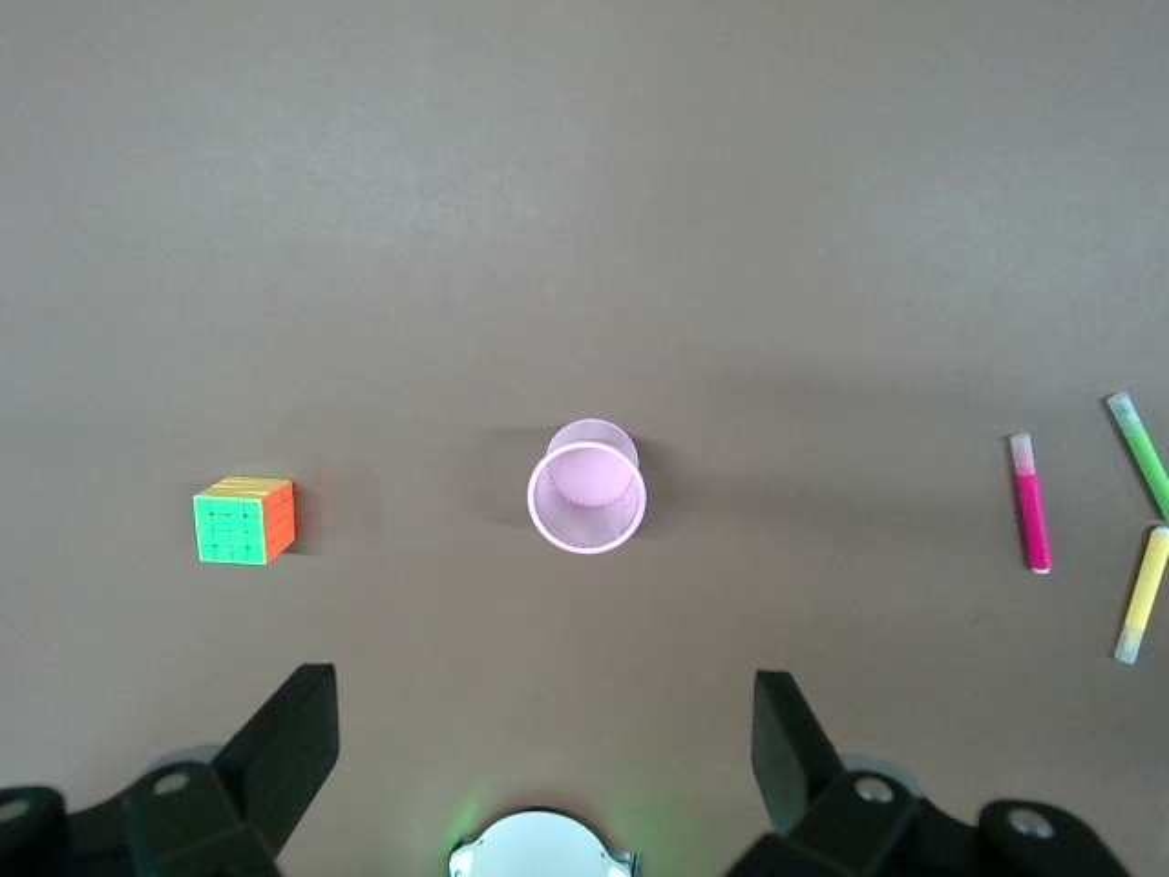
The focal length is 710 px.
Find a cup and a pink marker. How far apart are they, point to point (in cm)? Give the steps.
Cup: pixel (587, 488), depth ≈ 63.2 cm
Pink marker: pixel (1020, 443), depth ≈ 60.9 cm
Difference in the image plane ≈ 37.8 cm
Depth difference = 63.2 - 60.9 = 2.3 cm
Total distance = √(difference in the image plane² + depth difference²) = √(37.8² + 2.3²) = 37.9 cm
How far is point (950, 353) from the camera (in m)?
0.60
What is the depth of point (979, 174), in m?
0.56
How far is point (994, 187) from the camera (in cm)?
56.4
